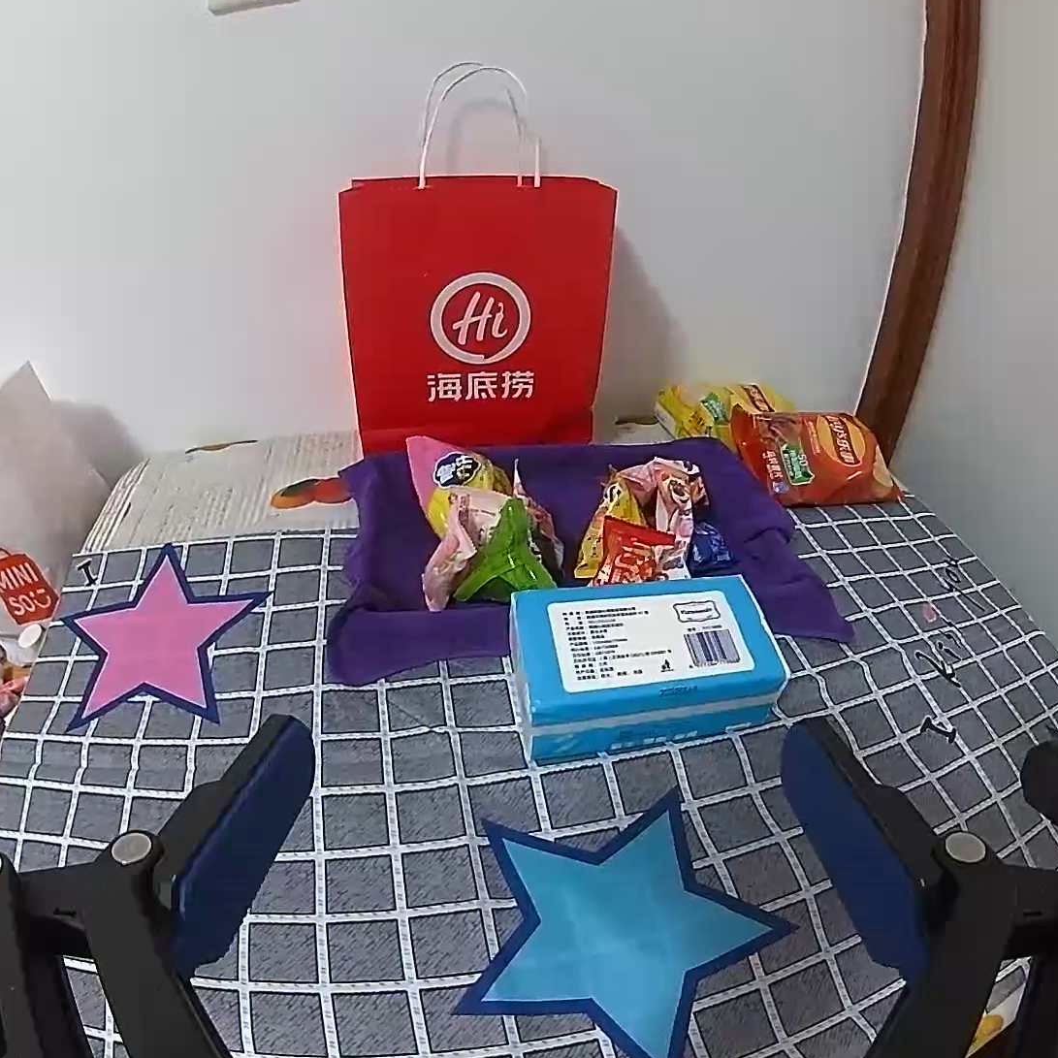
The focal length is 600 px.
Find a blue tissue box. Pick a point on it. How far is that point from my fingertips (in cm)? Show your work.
Where the fingertips would meet: pixel (545, 710), depth ~ 13.1 cm
Blue tissue box: pixel (646, 662), depth ~ 32.7 cm
Ahead = object depth - fingertip depth = 32.7 - 13.1 = 19.6 cm
Right of the fingertips ~ 5.6 cm
Down from the fingertips ~ 2.5 cm
Distance = sqrt(ahead**2 + right**2 + down**2) = sqrt(19.6**2 + 5.6**2 + 2.5**2) = 20.5 cm
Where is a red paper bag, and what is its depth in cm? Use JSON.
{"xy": [473, 282], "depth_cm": 44.9}
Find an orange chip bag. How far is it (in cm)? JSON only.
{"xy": [808, 457], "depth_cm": 54.9}
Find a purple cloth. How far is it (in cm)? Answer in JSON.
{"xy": [382, 632], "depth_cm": 36.8}
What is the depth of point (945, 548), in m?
0.530
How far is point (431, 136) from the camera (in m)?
0.454
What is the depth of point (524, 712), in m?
0.336
